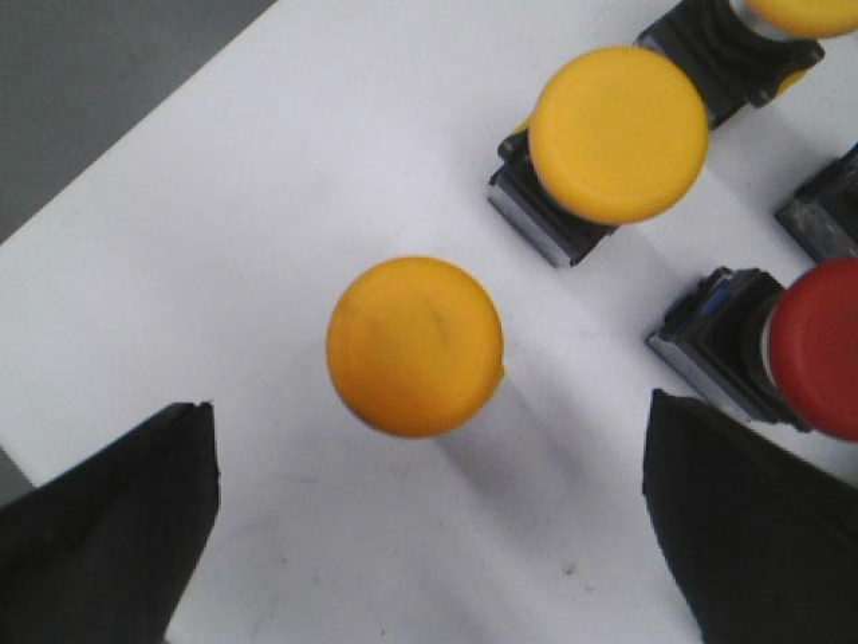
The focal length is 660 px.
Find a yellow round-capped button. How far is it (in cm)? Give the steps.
Pixel: (618, 134)
Endpoints: (555, 199), (682, 72)
Span in pixels = sqrt((682 - 555)**2 + (199 - 72)**2) = 180 px
True span ~ 3.8 cm
Depth = focal length * true span / span in pixels = 660 * 3.8 / 180 = 13.9 cm
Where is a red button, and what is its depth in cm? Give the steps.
Pixel: (814, 321)
Endpoints: (813, 270), (813, 425)
Span in pixels = 425 - 270 = 155 px
True span ~ 3.3 cm
Depth = focal length * true span / span in pixels = 660 * 3.3 / 155 = 14.1 cm
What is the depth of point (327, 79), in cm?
21.9
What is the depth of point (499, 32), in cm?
22.1
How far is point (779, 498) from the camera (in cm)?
7.7
